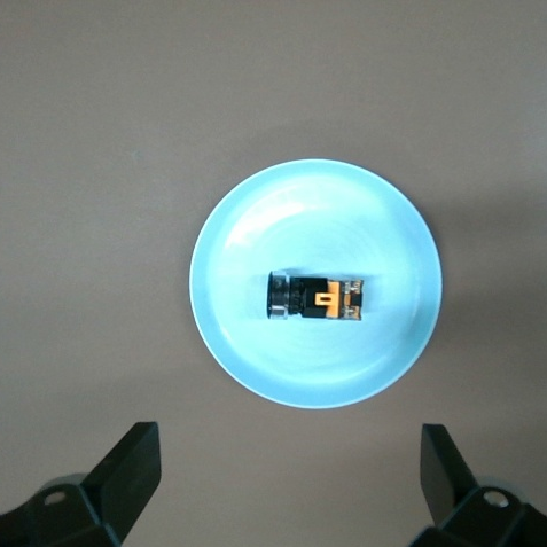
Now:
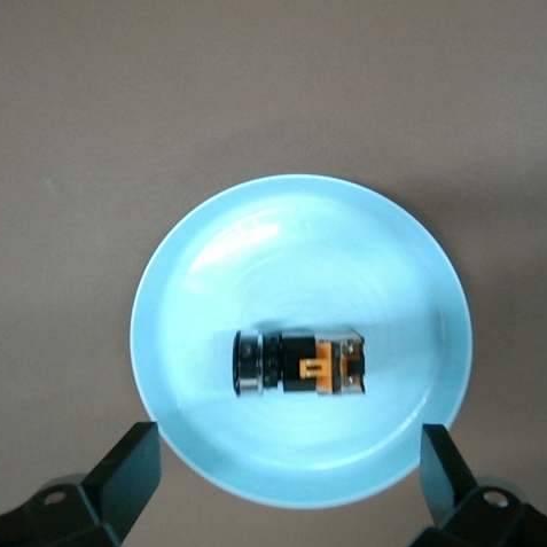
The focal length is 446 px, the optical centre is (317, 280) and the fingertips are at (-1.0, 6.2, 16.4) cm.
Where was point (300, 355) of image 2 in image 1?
[316, 289]
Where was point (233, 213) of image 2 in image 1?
[271, 186]
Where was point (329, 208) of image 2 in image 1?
[343, 186]
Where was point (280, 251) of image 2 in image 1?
[304, 216]
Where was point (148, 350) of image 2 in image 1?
[201, 285]
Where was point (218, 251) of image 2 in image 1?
[257, 214]
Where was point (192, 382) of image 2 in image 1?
[233, 311]
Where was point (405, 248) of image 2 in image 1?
[397, 221]
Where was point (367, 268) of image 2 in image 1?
[368, 234]
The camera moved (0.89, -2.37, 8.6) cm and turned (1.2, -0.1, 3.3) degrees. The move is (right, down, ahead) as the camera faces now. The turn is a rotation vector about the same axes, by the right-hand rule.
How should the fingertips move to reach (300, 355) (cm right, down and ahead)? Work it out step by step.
Same point in image 1: (316, 289)
Lens distortion: small
Corrected for the turn = (316, 289) rotated by (-1.2, 0.1, -3.3) degrees = (318, 298)
Shift in y = 298 - 355 = -57 px
Pixels from centre = 298 - 280 = 18 px
Depth = (focal length × move down - pixels from centre × move ahead) / shift = (446 × (-2.37) - 18 × 8.6) / (-57) = (-1057.02 - 154.8) / (-57) = -1211.82 / (-57) = 21.3 cm
Right of the camera = (x - centre x) × depth / focal length = (300 - 317) × 21.3 / 446 = -0.8 cm
Down from the camera = (y - centre y) × depth / focal length = (355 - 280) × 21.3 / 446 = 3.6 cm
Offset = (right, down, depth) - fingertips = (-0.8, 3.6, 21.3) - (-1.0, 6.2, 16.4) = (0.2, -2.6, 4.9) cm
Would the fingertips close on that exact spot? no
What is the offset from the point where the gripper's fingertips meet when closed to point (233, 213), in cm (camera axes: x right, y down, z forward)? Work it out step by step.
Same point in image 1: (271, 186)
Lens distortion: small
Corrected for the turn = (271, 186) rotated by (-1.2, 0.1, -3.3) degrees = (267, 198)
Shift in x = 267 - 233 = 34 px
Pixels from centre = 267 - 317 = -50 px
Depth = (focal length × move right - pixels from centre × move ahead) / shift = (446 × 0.89 - (-50) × 8.6) / 34 = (396.94 - (-430)) / 34 = 826.94 / 34 = 24.3 cm
Right of the camera = (x - centre x) × depth / focal length = (233 - 317) × 24.3 / 446 = -4.6 cm
Down from the camera = (y - centre y) × depth / focal length = (213 - 280) × 24.3 / 446 = -3.7 cm
Offset = (right, down, depth) - fingertips = (-4.6, -3.7, 24.3) - (-1.0, 6.2, 16.4) = (-3.6, -9.9, 7.9) cm
Would the fingertips close on that exact spot? no
